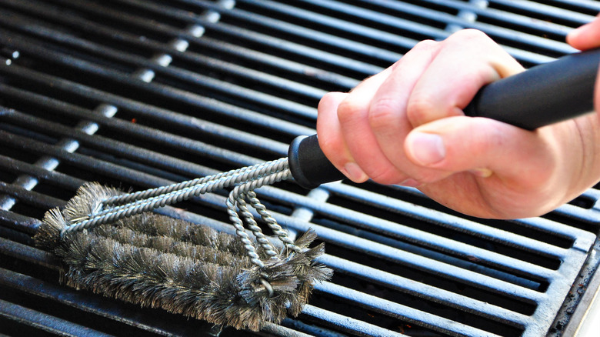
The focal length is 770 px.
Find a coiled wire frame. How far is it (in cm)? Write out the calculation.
Pixel: (199, 188)
Edge pixels: (61, 231), (289, 176)
Size in pixels = √((289 − 61)² + (231 − 176)²) = 235 px
Physical size ≈ 13.0 cm
Depth = focal length × physical size ÷ size in pixels = 770 × 13.0 ÷ 235 = 42.6 cm
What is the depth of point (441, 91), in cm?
33.2
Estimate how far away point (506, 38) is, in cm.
55.1
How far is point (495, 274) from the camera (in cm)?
45.2
